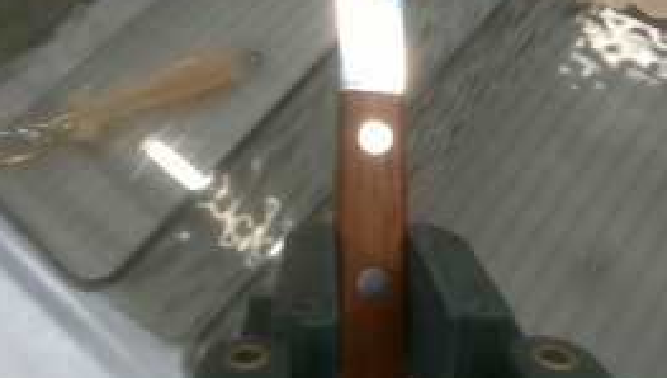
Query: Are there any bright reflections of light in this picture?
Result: Yes, there are bright reflections on the shiny surfaces.
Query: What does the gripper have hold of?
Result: It is holding a utensil by its brown wooden handle.
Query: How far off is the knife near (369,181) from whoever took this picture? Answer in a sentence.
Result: Seen from the camera, the knife near (369,181) lies at a depth of 8.7 centimeters.
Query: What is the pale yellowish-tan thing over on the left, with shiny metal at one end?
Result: A utensil with a tan handle
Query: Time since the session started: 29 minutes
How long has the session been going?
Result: 29 minutes
